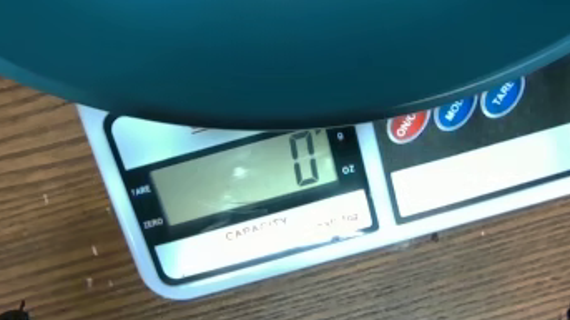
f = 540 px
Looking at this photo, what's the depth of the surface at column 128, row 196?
15.8 cm.
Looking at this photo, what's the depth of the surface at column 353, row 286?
18.2 cm.
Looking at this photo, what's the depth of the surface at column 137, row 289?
18.1 cm.
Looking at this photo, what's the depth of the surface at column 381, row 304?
18.3 cm.
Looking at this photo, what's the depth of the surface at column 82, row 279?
18.0 cm.
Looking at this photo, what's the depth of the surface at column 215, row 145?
15.6 cm.
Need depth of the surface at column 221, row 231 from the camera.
16.2 cm.
